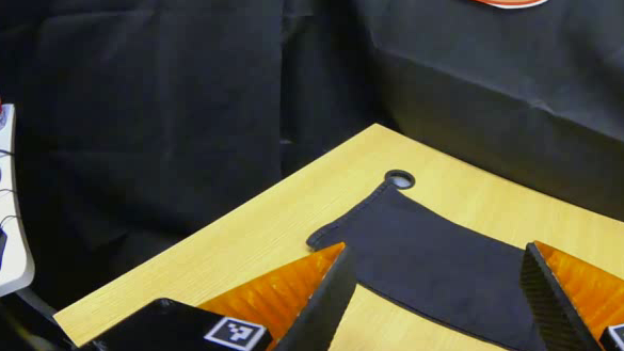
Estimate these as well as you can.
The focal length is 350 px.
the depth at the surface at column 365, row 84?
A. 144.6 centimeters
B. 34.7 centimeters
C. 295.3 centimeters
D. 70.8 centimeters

D. 70.8 centimeters

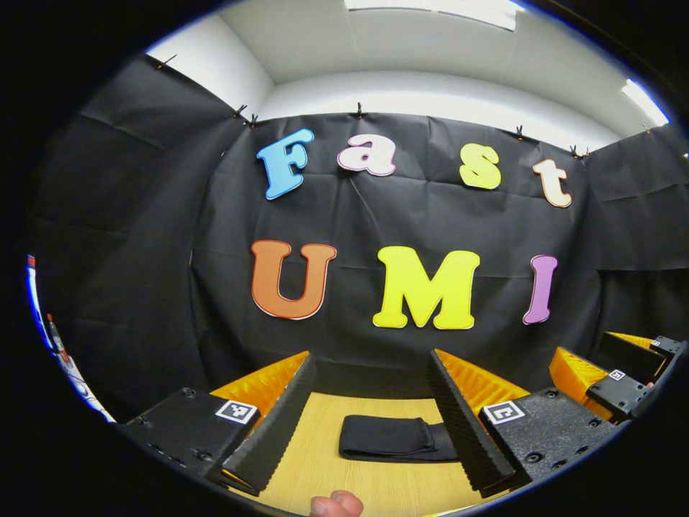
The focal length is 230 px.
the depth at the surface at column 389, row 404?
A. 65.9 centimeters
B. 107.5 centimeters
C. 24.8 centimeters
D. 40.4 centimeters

A. 65.9 centimeters

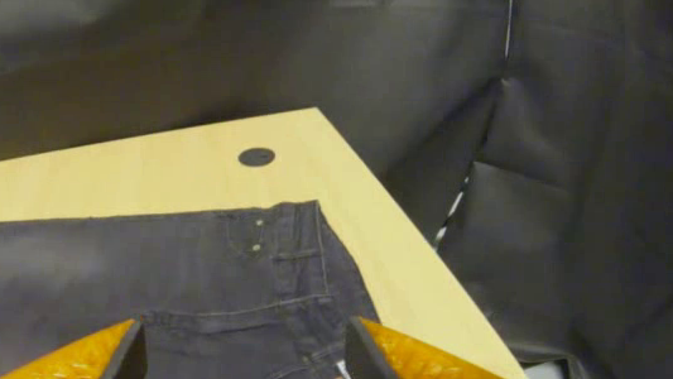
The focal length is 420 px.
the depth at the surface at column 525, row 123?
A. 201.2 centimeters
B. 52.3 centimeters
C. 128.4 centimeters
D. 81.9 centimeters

D. 81.9 centimeters

